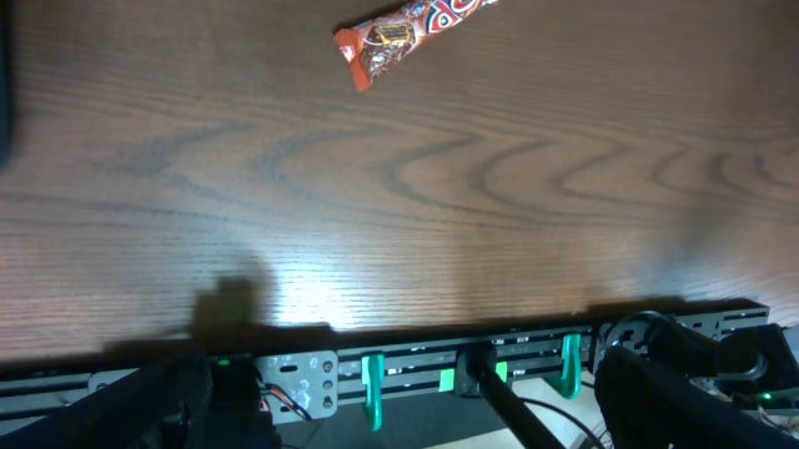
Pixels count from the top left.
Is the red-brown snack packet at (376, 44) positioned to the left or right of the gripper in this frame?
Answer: left
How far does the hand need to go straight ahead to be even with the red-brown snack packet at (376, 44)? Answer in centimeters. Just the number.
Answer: 31.1
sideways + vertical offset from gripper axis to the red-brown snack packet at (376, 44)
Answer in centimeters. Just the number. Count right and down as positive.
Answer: [-2.3, -5.9]
